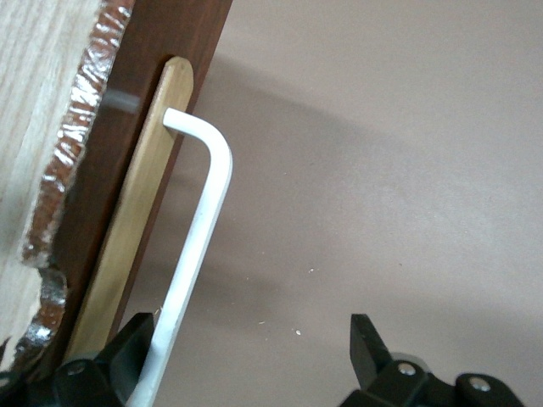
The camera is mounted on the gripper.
Q1. The handle @ (200, 220) further away than the spot at (372, 295)?
A1. No.

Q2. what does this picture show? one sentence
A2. A wrist camera view of black gripper parts near a white bent bar and a light wooden strip on a dark brown panel, with a plain greyish surface filling the right side.

Q3. Out of the spot at (301, 355) and the spot at (67, 311), which one is the farther away?
A3. The spot at (301, 355).

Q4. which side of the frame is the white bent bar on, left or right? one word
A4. Left

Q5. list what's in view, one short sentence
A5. A white bent bar, a light wooden strip, a dark brown wooden panel, a pale board with a rough shiny brown edge, a plain greyish-beige surface and black gripper parts.

